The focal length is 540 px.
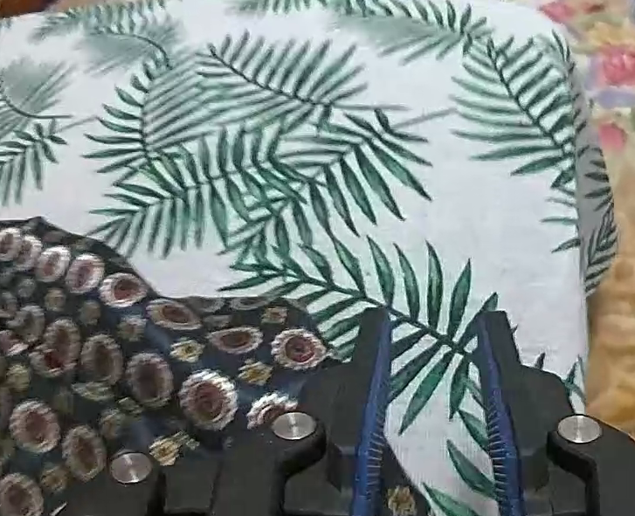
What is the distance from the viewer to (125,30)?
35.6cm

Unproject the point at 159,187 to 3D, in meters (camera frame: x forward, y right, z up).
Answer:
(0.249, -0.077, 0.031)

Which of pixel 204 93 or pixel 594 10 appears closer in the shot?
pixel 204 93

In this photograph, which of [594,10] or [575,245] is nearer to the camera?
[575,245]

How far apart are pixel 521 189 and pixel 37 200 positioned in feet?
0.799

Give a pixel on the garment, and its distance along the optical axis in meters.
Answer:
[34,392], 0.140 meters

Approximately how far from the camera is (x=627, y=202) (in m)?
0.510

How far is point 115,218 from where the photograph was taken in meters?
0.241

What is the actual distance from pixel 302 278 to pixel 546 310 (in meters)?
0.090

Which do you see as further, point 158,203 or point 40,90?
point 40,90

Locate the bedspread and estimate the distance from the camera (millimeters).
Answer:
(289,133), 255 millimeters

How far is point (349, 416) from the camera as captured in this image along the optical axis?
8.6 cm

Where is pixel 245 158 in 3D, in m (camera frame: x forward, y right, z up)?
(0.250, -0.035, 0.046)

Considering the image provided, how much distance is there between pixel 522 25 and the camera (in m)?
0.286

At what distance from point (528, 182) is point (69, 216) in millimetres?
217

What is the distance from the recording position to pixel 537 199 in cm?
20.6

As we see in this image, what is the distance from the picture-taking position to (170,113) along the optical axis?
28.4 centimetres

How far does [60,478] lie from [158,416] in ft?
0.121

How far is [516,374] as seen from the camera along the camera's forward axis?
95 mm
